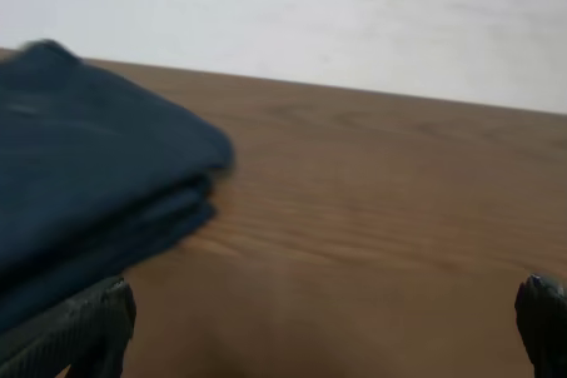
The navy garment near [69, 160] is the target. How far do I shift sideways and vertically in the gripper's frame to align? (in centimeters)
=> It's 17.9cm to the left and 5.6cm down in the gripper's frame.
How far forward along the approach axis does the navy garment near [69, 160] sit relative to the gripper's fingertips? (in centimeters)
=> 18.0cm.
